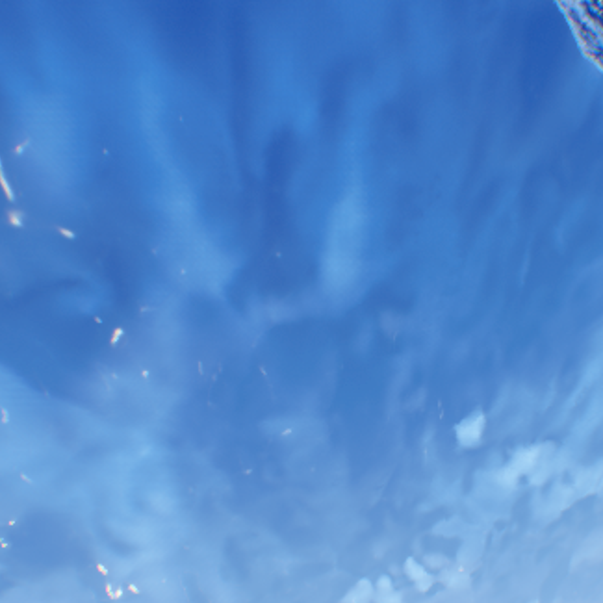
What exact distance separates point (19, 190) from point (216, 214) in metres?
2.45

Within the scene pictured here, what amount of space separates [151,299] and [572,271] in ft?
25.1

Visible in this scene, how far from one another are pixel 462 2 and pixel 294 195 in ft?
11.3

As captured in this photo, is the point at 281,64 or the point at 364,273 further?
the point at 364,273

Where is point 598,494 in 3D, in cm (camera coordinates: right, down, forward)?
(890, 575, 1595)

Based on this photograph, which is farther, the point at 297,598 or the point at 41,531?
the point at 297,598

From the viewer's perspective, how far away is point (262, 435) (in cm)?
1216

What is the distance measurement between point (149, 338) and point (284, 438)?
11.7 ft

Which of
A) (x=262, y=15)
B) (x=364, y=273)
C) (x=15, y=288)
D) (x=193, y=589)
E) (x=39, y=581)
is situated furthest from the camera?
(x=193, y=589)

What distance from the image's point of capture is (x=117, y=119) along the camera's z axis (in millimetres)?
8579

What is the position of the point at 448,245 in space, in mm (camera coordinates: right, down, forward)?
(2599, -942, 10321)

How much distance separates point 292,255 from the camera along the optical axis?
32.8 feet

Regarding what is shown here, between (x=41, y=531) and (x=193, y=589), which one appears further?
(x=193, y=589)

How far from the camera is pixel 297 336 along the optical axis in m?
10.9

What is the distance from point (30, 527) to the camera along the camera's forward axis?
494 inches

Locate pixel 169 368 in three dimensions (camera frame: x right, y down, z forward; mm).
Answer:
(-2193, 1236, 10875)

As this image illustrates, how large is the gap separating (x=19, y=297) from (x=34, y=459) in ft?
11.4

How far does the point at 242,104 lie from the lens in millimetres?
8655

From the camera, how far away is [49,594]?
13.9 m

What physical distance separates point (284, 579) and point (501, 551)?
6.80 m

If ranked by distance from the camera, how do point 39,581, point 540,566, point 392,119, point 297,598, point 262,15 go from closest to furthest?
1. point 262,15
2. point 392,119
3. point 39,581
4. point 297,598
5. point 540,566

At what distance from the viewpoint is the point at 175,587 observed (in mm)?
14621

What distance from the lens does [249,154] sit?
9024 mm
